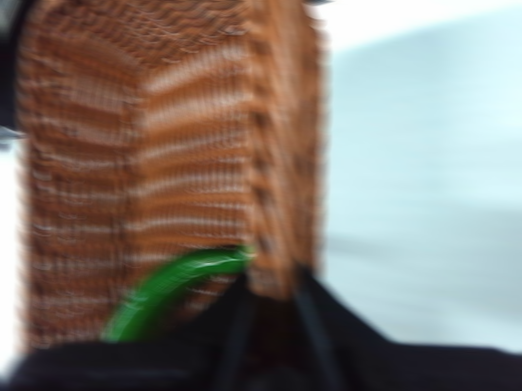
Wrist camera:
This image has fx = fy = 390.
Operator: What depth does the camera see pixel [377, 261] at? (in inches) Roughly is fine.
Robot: Approximately 12 inches.
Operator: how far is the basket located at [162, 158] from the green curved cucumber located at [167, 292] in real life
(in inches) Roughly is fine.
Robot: Approximately 4 inches.
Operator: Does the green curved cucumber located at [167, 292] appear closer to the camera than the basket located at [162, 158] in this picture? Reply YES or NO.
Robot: YES.
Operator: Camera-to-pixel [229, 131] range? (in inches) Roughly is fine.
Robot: Approximately 8 inches.
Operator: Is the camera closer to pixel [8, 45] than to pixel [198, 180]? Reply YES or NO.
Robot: NO.
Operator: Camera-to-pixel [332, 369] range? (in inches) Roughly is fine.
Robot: Approximately 3 inches.
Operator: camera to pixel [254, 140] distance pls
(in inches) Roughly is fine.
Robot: Approximately 4 inches.
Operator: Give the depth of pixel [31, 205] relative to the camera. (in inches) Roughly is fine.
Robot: Approximately 9 inches.
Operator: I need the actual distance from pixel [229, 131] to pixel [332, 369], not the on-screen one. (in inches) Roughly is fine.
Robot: Approximately 6 inches.
